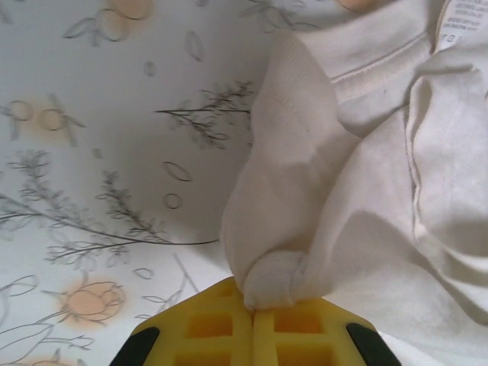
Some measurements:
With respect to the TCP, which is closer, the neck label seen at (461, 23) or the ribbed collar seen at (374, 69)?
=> ribbed collar
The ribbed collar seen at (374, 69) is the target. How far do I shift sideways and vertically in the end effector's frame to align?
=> 2.0 inches right, 2.4 inches up
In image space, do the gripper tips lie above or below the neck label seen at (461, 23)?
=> below
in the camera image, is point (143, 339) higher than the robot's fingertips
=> no
